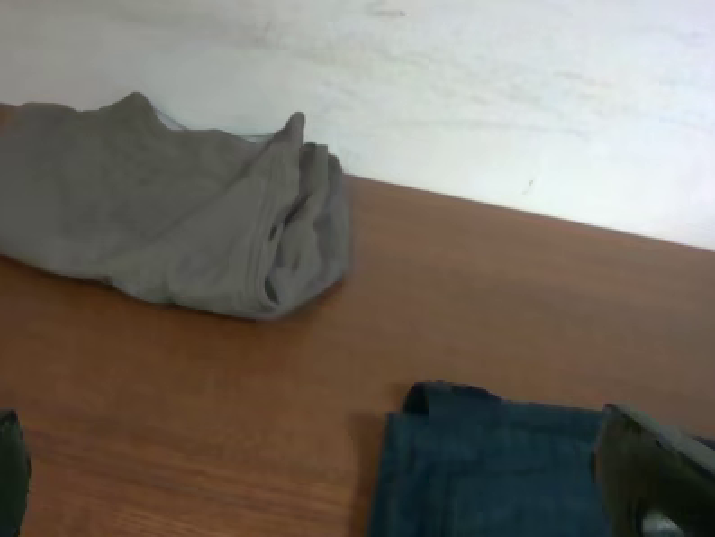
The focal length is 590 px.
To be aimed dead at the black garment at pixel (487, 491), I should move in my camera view down.
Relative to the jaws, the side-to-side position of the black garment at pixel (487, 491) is 85 millimeters to the right.
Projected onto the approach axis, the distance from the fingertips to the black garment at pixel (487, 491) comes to 131 millimeters.
